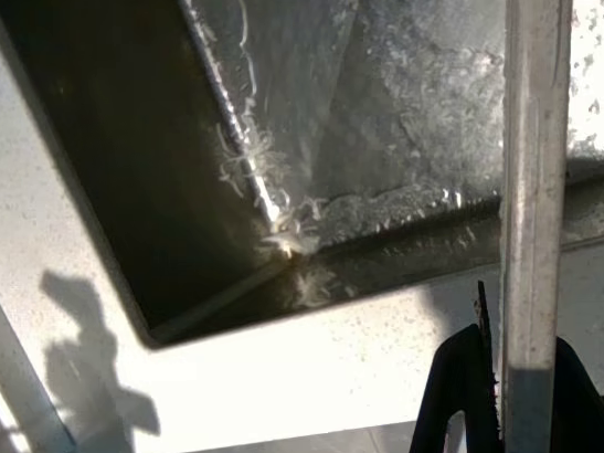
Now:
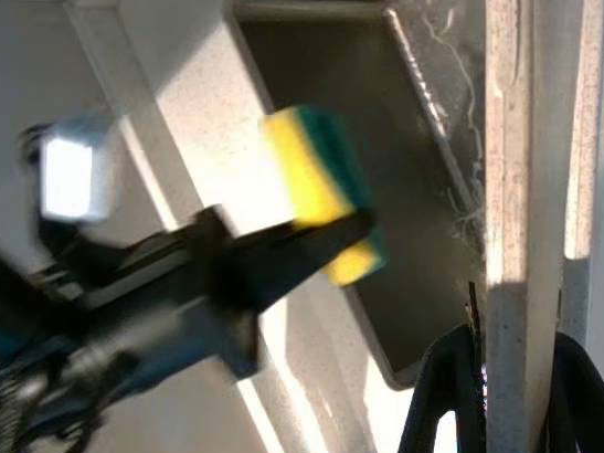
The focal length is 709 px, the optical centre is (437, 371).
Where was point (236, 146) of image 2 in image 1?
out of view
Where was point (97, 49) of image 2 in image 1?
out of view
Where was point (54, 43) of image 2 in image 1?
out of view
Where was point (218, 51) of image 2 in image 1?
out of view
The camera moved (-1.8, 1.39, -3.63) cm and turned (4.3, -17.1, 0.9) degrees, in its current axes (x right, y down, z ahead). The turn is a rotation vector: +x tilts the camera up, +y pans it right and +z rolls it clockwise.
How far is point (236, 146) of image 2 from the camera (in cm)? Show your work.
Same point in image 1: out of view, so can't triangulate
Depth by eye ≈ 76.6 cm
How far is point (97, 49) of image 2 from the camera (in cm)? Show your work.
Same point in image 1: out of view, so can't triangulate
Depth by eye ≈ 81.3 cm
